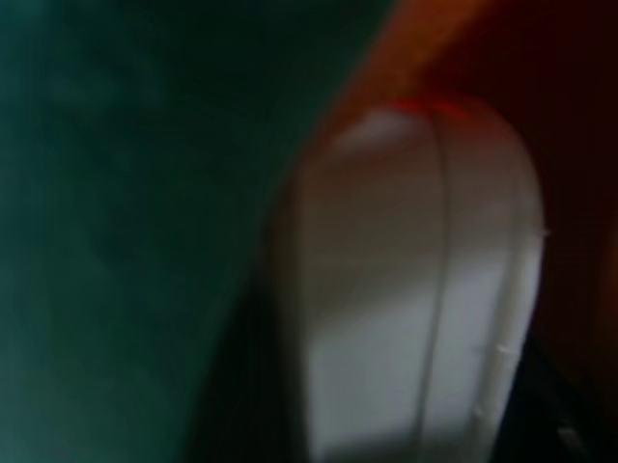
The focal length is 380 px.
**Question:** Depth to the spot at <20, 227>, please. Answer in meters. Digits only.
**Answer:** 0.087

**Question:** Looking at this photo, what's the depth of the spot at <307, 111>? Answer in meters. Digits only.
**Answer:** 0.077

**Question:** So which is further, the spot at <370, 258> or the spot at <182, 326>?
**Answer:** spot at <182, 326>

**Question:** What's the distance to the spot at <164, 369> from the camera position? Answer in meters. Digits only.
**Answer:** 0.072

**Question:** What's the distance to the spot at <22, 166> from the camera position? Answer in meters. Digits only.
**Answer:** 0.088

